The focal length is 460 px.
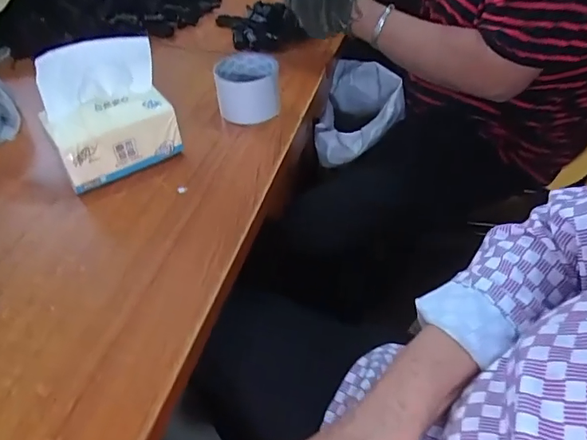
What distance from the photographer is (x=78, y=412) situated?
353 mm

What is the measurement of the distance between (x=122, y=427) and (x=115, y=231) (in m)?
0.212

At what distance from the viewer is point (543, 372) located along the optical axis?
0.243 meters

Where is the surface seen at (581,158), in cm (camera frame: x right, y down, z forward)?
(45.7, -9.8, 73.4)

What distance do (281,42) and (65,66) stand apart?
378 millimetres

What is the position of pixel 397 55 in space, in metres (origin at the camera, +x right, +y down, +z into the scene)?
(0.148, -0.234, 0.660)

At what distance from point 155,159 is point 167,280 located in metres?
0.175

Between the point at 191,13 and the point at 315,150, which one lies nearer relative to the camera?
the point at 315,150

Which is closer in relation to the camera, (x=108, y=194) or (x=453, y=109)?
(x=108, y=194)

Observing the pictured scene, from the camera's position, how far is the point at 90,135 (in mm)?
493

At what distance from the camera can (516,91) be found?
620 millimetres

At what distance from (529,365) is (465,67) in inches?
18.71

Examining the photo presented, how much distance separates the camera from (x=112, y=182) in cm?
53.8

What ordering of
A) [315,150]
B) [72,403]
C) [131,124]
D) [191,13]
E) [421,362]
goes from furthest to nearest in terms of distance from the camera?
1. [191,13]
2. [315,150]
3. [131,124]
4. [72,403]
5. [421,362]

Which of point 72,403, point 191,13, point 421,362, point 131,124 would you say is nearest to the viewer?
point 421,362

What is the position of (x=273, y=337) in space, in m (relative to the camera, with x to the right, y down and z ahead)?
(-0.031, 0.187, 0.735)

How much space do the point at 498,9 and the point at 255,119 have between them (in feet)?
1.091

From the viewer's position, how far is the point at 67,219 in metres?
0.503

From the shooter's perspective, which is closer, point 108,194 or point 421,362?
point 421,362

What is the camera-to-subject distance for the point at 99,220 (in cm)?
50.3

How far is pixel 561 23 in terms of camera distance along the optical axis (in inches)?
21.78

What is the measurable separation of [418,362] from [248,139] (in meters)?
0.375

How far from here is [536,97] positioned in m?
0.672
